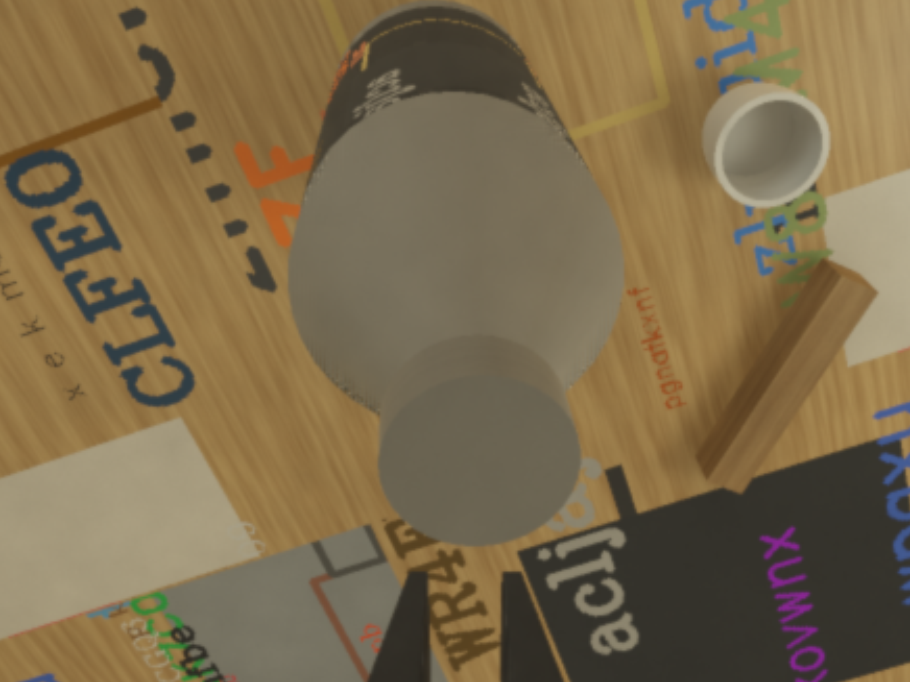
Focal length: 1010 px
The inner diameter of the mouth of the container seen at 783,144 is 33 mm.
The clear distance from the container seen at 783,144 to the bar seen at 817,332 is 39 mm.
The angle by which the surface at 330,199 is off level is 64°.
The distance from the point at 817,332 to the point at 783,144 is 69 mm.
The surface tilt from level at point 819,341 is 0°.
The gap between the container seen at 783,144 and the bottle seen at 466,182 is 56 mm.
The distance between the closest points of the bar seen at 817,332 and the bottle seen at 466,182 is 120 mm.
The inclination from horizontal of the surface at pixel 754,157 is 0°.
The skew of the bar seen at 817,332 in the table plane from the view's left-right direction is 66°.
